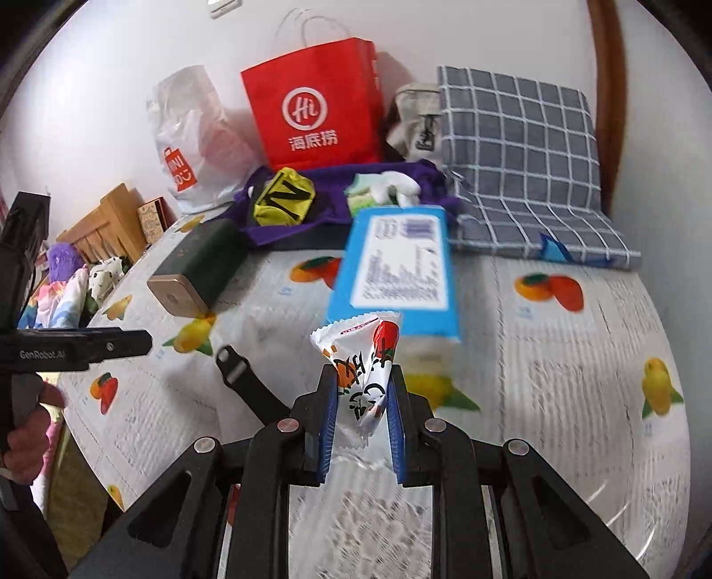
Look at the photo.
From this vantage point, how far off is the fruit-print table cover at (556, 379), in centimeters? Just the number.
17.3
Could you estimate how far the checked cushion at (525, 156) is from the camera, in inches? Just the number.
12.0
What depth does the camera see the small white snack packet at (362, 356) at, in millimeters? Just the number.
115
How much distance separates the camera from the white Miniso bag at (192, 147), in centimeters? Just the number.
38.5
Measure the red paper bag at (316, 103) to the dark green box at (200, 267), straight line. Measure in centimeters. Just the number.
33.9
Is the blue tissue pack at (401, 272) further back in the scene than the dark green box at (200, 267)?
no
